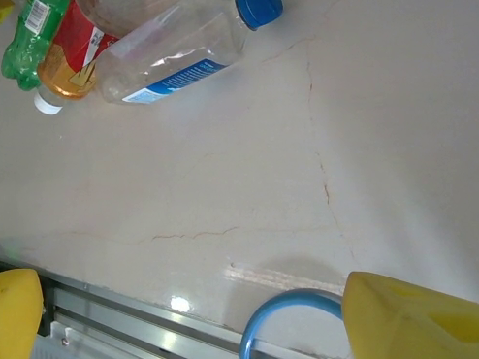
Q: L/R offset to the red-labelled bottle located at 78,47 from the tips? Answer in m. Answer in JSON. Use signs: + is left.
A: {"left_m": 0.102}
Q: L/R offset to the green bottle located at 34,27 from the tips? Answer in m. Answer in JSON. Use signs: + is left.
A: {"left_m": 0.158}
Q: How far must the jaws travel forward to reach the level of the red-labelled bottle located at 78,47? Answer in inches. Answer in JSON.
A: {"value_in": 10.9}
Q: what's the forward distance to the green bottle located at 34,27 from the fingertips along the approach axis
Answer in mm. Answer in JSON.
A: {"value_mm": 327}
